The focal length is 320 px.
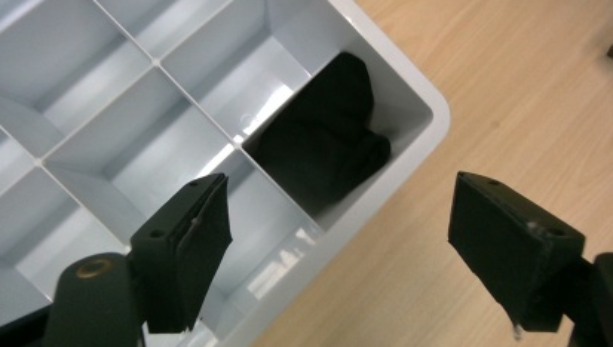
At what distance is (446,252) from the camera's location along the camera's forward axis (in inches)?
9.01

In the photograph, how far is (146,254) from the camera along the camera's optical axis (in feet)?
0.211

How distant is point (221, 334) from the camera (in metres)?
0.140

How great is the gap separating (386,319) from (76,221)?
0.694ft

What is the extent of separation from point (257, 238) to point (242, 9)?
140 millimetres

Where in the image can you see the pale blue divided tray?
[91, 111]

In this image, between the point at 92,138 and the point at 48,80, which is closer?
the point at 92,138

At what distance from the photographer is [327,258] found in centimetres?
13.7

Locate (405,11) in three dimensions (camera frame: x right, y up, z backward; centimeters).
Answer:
(7.4, 12.2, -23.9)

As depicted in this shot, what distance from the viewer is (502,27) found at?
9.71 inches

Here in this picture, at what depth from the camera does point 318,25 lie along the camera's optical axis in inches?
6.71

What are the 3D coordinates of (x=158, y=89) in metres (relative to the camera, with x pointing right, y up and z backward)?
(-0.084, 0.048, -0.182)

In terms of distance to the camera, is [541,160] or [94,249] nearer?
[94,249]

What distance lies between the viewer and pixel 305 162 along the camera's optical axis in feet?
0.550

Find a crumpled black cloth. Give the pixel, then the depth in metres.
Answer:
(325, 143), 0.166 metres

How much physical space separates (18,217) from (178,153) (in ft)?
0.293

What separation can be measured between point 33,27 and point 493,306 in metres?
0.331

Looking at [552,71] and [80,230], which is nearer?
[80,230]

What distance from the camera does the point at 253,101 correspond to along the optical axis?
219mm
